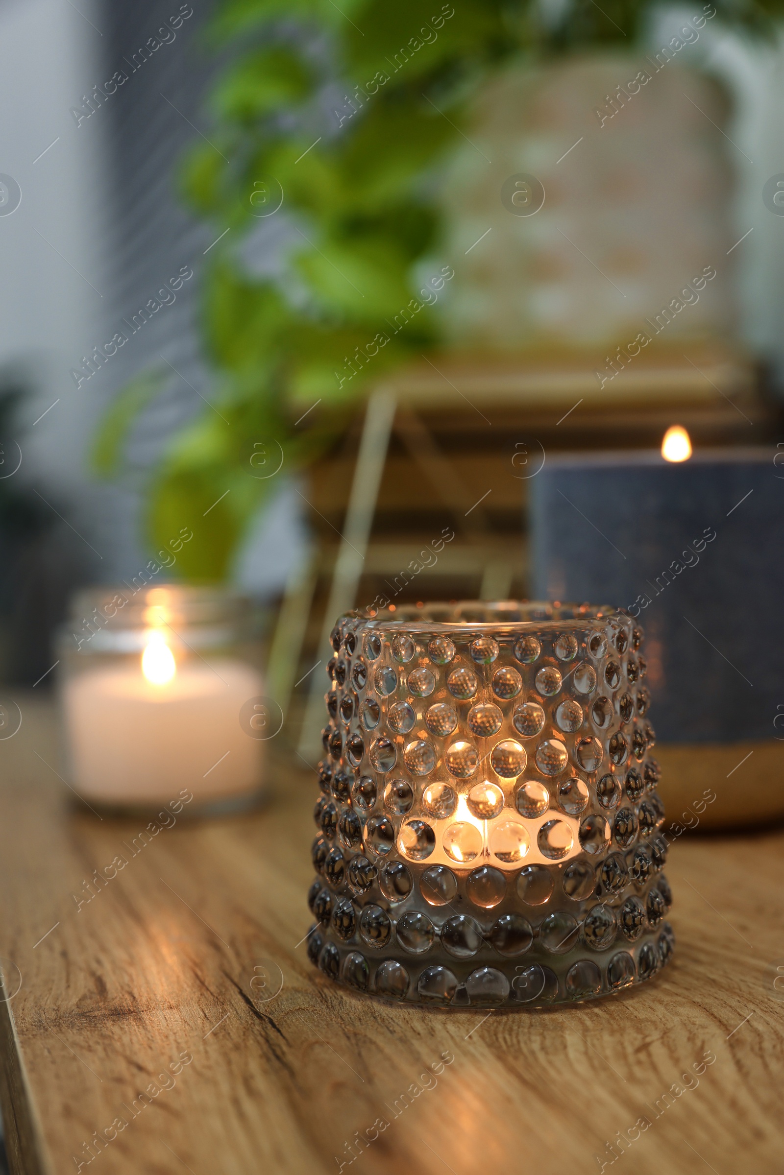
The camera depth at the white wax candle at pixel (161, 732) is 556 millimeters.
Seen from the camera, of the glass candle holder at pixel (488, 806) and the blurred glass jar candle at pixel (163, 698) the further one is the blurred glass jar candle.
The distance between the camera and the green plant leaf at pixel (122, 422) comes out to 852 millimeters.
